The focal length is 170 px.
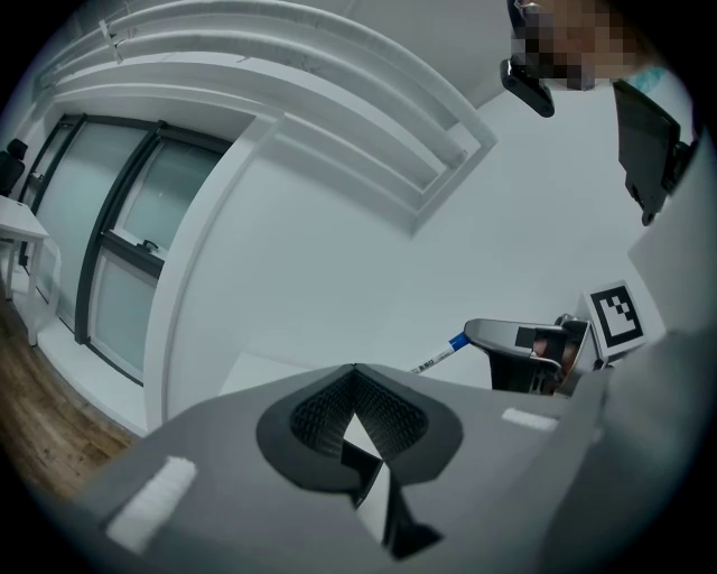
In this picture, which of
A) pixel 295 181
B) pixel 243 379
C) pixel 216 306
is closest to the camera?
pixel 243 379

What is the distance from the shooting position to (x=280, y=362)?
663 mm

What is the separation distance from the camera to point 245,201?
615 mm

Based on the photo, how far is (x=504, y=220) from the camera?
1.565ft

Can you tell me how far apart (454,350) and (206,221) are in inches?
34.48

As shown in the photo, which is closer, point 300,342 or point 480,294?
point 480,294

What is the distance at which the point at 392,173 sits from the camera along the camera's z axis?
924mm

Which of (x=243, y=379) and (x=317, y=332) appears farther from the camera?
(x=317, y=332)

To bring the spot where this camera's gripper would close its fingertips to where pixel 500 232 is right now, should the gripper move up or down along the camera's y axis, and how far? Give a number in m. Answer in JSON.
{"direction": "up", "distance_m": 0.244}

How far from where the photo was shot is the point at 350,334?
31.93 inches

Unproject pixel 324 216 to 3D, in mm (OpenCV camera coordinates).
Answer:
(-158, -326, 757)

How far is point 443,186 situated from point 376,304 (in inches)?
31.38

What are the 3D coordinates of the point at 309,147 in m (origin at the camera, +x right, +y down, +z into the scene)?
(-0.250, -0.722, 0.718)

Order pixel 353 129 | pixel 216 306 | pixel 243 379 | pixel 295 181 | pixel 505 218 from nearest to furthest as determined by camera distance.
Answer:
pixel 243 379, pixel 505 218, pixel 216 306, pixel 295 181, pixel 353 129

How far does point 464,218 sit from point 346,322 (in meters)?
0.733

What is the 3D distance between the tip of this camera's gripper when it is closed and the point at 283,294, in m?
0.664

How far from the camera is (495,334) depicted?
5.55 inches

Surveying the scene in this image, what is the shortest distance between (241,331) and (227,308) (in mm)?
109

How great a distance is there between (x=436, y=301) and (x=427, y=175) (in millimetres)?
861

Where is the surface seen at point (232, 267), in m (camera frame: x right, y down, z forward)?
(-0.518, -0.076, 0.603)

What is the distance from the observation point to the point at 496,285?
0.451 metres

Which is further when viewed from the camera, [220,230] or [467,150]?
[467,150]

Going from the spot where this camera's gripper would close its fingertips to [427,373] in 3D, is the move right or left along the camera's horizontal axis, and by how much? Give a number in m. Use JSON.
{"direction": "right", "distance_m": 0.244}

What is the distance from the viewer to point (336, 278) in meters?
0.783

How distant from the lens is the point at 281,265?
685mm

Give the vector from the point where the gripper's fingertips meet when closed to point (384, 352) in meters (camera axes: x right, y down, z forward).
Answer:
(0.125, 0.277, 0.685)

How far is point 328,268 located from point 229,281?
1.430ft
